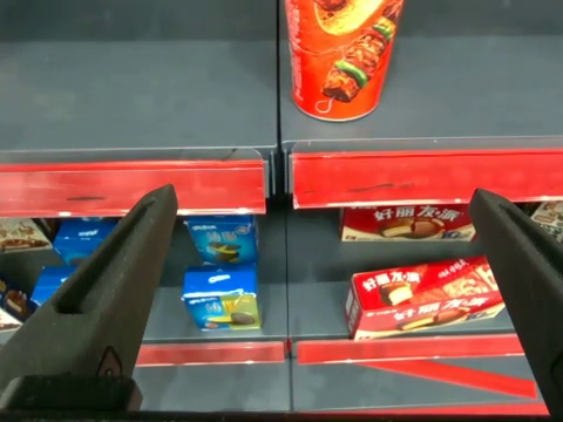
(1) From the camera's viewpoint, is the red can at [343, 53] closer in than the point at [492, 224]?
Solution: No.
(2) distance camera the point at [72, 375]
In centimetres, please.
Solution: 6.4 centimetres.
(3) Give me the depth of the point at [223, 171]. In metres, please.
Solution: 0.270 metres.
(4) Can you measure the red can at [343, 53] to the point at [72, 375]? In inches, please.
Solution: 9.2 inches.
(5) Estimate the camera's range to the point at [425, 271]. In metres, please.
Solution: 0.547 metres.
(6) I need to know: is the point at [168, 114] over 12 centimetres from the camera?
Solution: Yes.
